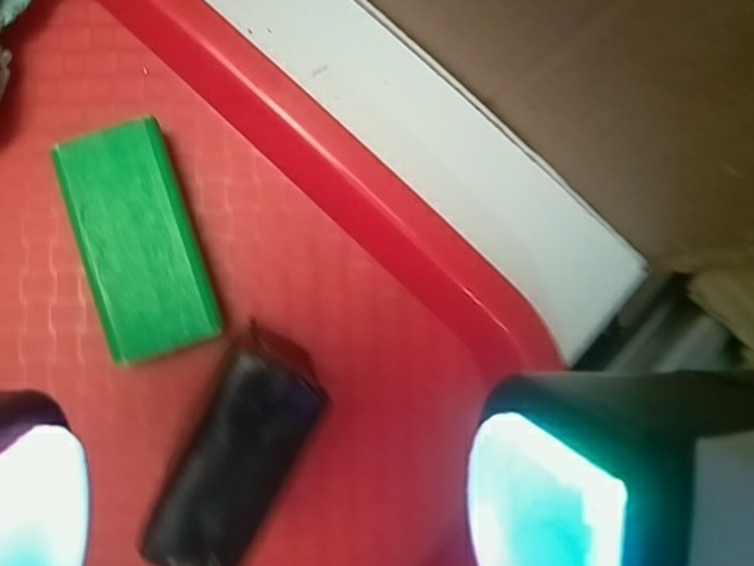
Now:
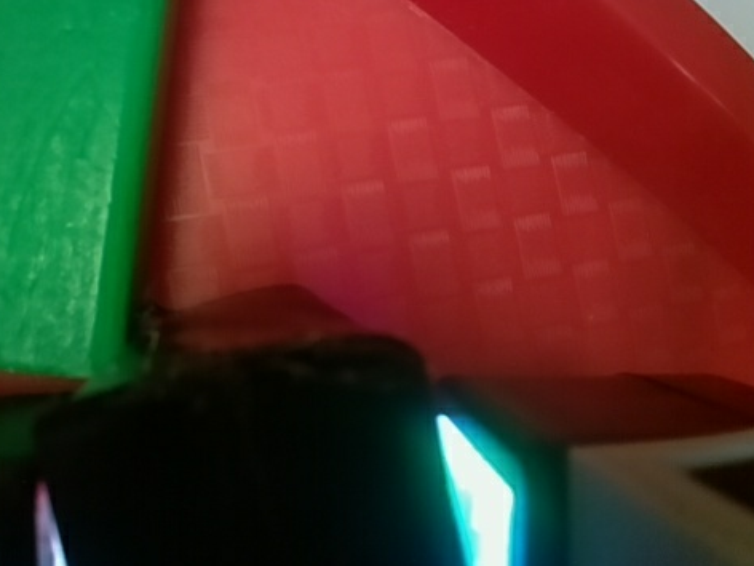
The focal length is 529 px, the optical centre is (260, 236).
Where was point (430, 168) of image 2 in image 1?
[249, 227]
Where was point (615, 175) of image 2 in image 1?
[353, 240]
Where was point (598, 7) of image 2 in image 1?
[322, 160]
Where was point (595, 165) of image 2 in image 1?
[341, 233]
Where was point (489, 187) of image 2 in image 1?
[279, 240]
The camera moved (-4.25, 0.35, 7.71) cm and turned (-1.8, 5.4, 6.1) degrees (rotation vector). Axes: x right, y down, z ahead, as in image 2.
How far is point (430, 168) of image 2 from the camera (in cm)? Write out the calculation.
Match in image 1: (249, 227)
Lens distortion: small
Corrected for the turn = (249, 227) rotated by (1.8, -5.4, -6.1) degrees = (197, 214)
Shift in x = 197 − 430 = -233 px
Pixels from centre = 197 − 260 = -63 px
Depth = (focal length × move right − pixels from centre × move ahead) / shift = (529 × (-4.25) − (-63) × 7.71) / (-233) = (-2248.25 − (-485.73)) / (-233) = -1762.52 / (-233) = 7.6 cm
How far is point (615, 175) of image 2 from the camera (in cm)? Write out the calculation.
Match in image 1: (353, 240)
Lens distortion: too large to triangulate
Estimated depth ≈ 7.8 cm
